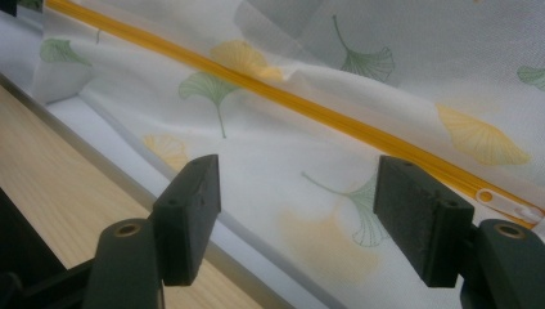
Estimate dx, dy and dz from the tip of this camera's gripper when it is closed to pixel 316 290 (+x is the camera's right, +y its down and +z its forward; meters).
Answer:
(0.013, 0.059, 0.022)

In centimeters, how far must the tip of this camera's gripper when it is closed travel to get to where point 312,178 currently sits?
6.6

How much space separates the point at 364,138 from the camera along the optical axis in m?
0.185

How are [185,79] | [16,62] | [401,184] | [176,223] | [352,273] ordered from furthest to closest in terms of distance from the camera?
[16,62], [185,79], [352,273], [401,184], [176,223]

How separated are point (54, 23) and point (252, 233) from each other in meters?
0.259

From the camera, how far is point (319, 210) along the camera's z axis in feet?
0.530

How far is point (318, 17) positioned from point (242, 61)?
0.062m

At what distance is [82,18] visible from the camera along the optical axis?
0.239 m

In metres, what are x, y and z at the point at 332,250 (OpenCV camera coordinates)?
(0.032, 0.050, 0.146)

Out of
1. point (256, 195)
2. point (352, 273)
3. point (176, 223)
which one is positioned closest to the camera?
point (176, 223)

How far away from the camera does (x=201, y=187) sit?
0.080 m

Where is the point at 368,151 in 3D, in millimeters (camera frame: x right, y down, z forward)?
(63, -2, 182)

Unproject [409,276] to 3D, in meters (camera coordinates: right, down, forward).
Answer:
(0.067, 0.059, 0.135)

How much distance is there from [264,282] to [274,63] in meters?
0.143

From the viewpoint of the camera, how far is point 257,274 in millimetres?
143

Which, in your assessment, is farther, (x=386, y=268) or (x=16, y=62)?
(x=16, y=62)

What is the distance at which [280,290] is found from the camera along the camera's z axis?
0.137 m

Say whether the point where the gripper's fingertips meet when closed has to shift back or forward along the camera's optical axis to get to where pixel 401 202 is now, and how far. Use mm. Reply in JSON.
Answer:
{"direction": "back", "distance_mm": 25}

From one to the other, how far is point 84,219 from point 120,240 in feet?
0.540

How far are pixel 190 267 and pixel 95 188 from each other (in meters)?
0.178

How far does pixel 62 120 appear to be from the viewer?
243 millimetres

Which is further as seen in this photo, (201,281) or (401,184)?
(201,281)

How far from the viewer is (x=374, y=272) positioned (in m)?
0.138

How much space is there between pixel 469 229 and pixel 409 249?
0.058 ft

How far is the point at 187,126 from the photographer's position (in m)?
0.216

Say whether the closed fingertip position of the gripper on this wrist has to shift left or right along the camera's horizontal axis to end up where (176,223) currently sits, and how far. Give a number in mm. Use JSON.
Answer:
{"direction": "left", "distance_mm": 32}

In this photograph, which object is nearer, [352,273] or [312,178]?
[352,273]
